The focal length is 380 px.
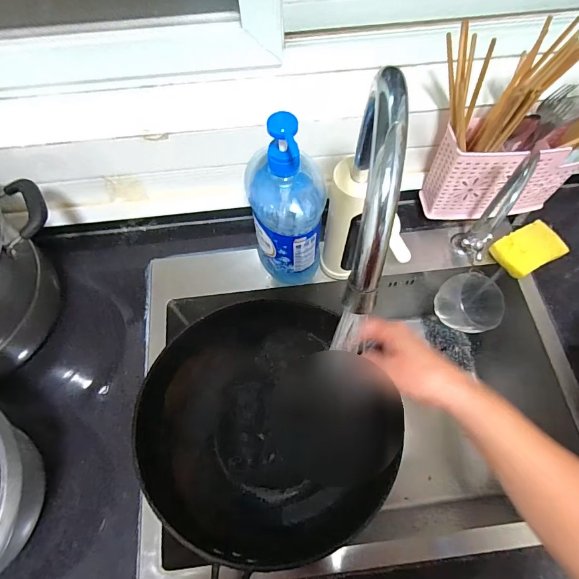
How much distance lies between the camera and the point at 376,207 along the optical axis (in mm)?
239

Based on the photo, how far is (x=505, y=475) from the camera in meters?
0.310

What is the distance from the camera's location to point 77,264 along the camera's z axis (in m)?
0.598

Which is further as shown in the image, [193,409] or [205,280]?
[205,280]

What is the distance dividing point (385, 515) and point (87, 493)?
41.7cm

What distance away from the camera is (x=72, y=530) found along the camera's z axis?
47.1cm

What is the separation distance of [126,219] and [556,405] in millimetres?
701

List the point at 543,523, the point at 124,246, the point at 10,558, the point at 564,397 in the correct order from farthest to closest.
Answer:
1. the point at 124,246
2. the point at 564,397
3. the point at 10,558
4. the point at 543,523

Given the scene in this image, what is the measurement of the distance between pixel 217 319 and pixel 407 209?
37.3cm

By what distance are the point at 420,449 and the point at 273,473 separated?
30.1cm

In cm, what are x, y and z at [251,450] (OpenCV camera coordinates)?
(-5.4, 22.9, 53.7)

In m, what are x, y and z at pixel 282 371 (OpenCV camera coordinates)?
(-0.011, 0.128, 0.583)

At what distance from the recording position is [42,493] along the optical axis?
460mm

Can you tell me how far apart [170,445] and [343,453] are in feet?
0.785

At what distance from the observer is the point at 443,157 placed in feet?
1.715

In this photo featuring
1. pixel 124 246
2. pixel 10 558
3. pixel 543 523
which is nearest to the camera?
pixel 543 523

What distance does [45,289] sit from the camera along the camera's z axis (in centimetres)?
56.7

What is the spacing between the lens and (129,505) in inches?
18.77

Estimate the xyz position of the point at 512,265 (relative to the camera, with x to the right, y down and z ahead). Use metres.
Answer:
(0.339, -0.037, 0.573)

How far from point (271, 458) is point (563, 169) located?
0.569 metres

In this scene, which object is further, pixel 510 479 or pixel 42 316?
pixel 42 316

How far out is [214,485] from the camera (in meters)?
0.497
